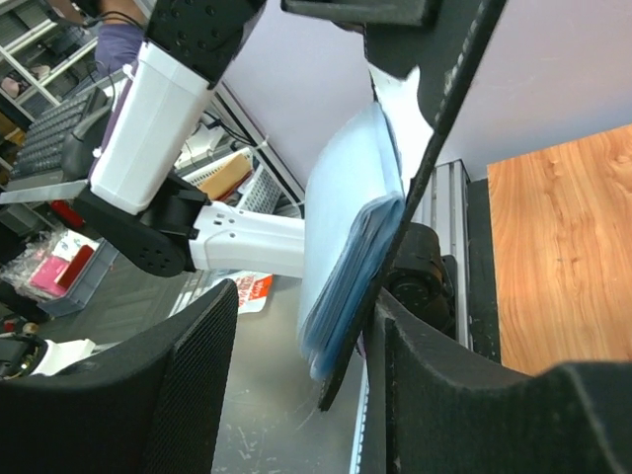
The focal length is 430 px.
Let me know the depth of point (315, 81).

25.9 inches

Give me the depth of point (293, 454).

19.6 inches

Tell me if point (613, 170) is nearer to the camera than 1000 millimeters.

Yes

